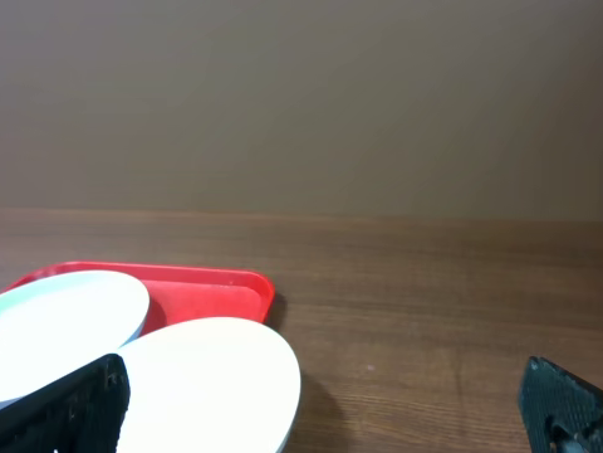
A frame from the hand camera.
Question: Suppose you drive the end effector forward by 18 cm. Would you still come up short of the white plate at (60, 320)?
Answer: Yep

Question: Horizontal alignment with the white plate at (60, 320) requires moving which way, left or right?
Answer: left

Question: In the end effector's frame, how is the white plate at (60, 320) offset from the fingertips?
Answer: 26.8 cm to the left, 18.6 cm down and 25.8 cm forward

